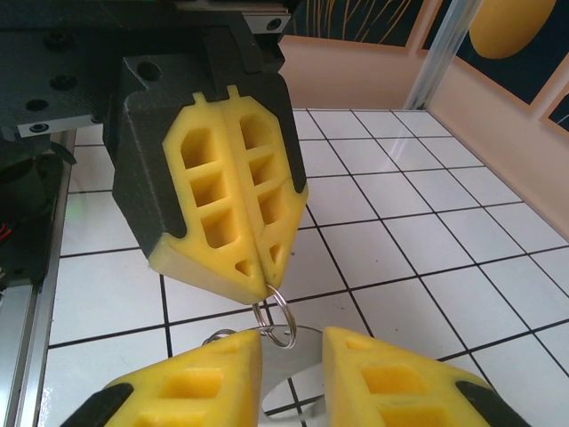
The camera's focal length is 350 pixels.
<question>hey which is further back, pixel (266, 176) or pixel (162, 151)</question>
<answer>Pixel (266, 176).</answer>
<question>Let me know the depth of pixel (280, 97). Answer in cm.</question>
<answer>Its depth is about 11.3 cm.</answer>
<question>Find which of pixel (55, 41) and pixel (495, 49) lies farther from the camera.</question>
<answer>That's pixel (495, 49).</answer>
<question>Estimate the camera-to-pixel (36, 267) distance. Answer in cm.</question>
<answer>34.3 cm, roughly.</answer>
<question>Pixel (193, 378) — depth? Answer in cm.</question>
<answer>Looks like 7.2 cm.</answer>
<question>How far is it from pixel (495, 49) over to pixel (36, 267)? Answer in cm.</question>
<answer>roughly 82.4 cm</answer>
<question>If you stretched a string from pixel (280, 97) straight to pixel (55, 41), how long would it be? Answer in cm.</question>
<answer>Estimated: 6.1 cm.</answer>
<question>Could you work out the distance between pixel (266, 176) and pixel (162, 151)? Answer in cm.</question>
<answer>Best guess: 3.6 cm.</answer>
